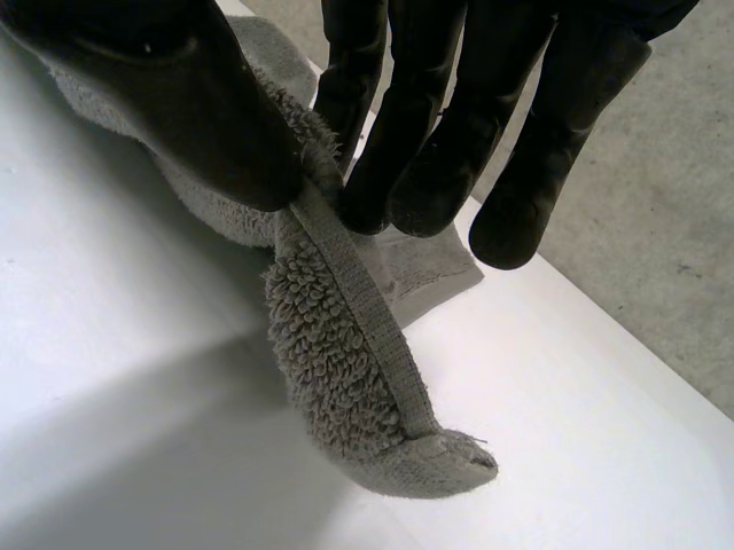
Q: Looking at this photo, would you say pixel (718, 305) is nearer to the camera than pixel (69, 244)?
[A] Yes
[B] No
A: B
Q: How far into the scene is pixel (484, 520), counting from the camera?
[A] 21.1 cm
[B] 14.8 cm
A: A
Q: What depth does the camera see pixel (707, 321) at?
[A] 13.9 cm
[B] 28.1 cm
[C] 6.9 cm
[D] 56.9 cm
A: D
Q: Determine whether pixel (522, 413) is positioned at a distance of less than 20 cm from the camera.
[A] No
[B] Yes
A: A
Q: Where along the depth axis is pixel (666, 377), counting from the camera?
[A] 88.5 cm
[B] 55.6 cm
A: B
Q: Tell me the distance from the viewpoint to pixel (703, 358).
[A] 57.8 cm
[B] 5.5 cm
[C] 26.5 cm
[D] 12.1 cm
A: A
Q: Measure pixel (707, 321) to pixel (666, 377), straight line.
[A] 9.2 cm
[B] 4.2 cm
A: A
